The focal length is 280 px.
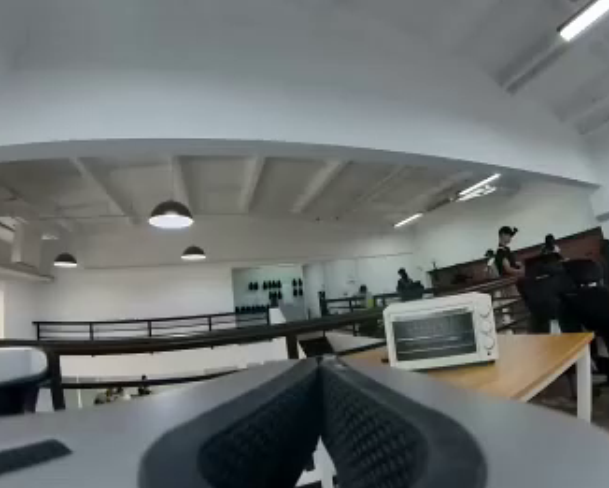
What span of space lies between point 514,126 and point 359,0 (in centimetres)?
237.1

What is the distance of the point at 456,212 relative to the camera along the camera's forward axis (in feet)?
20.073

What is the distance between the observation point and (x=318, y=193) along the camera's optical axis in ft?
20.935

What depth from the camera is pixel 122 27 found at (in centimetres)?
157.4

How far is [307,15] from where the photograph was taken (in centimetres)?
211.9

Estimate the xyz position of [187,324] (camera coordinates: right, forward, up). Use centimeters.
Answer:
(-258.3, 598.5, -180.1)

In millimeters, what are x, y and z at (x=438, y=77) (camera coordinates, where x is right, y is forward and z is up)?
(1405, 2501, 1739)

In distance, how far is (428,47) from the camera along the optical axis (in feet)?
8.470

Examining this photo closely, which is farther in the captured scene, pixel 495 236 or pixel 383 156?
pixel 495 236

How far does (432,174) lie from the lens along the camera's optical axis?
18.085ft

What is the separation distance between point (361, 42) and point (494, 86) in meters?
1.988

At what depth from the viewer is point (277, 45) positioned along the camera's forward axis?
6.389 feet

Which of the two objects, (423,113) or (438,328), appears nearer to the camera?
(438,328)

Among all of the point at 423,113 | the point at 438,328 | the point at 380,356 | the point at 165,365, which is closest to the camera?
the point at 438,328

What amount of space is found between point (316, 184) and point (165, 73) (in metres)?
4.409

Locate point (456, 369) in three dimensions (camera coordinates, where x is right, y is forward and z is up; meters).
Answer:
(0.565, 0.946, -0.480)

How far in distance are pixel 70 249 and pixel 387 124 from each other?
688.1 centimetres

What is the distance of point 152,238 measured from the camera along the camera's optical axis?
605.7cm

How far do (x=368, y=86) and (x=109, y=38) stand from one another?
2.094m

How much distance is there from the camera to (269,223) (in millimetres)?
7013

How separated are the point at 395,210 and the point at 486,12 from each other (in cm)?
522.0

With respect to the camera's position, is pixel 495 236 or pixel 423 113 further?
pixel 495 236

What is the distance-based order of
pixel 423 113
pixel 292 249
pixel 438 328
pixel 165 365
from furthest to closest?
pixel 292 249 → pixel 165 365 → pixel 423 113 → pixel 438 328
